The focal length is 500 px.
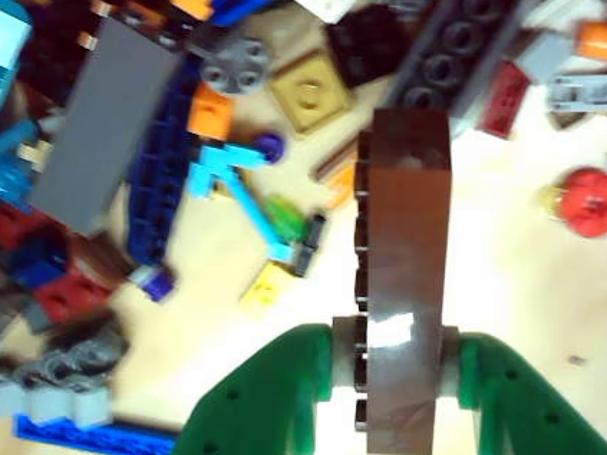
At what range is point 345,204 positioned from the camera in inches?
8.15

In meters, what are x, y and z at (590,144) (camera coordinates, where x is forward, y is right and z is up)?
(0.198, 0.118, 0.034)

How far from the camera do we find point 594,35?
17.5cm

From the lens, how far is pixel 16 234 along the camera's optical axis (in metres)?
0.207

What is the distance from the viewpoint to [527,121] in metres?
0.199

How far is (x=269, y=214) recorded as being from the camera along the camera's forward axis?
21.2 cm

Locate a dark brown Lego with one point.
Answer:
[403, 269]

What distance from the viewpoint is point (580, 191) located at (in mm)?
200

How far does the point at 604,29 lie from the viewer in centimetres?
17.5

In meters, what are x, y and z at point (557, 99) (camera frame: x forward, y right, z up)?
(0.191, 0.101, 0.051)

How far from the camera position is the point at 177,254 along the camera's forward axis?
8.90 inches
